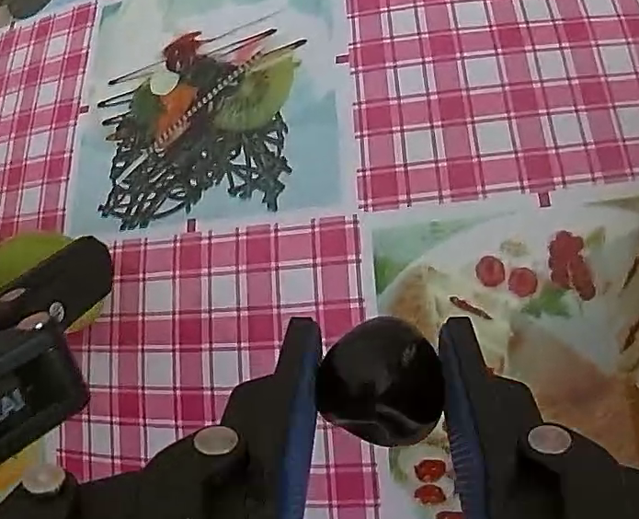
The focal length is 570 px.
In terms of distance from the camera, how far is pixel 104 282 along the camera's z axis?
161mm

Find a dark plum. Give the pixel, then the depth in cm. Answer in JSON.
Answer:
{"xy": [382, 391], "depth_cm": 10.7}

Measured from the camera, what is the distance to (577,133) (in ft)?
0.572

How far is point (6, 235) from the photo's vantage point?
222mm

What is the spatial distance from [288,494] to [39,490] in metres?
0.037

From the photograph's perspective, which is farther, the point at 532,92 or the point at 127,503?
the point at 532,92

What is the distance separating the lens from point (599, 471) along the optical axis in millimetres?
70

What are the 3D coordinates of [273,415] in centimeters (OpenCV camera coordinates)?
(-0.8, 2.6, 9.2)

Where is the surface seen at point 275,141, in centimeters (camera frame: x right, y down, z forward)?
(-1.6, -4.2, 20.1)

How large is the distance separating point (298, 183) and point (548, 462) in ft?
0.456

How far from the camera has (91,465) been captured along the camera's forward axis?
188 mm

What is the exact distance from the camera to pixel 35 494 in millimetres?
71

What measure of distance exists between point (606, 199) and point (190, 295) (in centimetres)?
14.4

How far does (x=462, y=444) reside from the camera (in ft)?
0.299

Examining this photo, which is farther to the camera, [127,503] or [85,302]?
[85,302]

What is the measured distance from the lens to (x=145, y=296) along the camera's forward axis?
0.198m

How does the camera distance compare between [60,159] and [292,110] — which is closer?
[292,110]

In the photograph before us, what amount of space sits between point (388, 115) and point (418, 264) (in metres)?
0.055
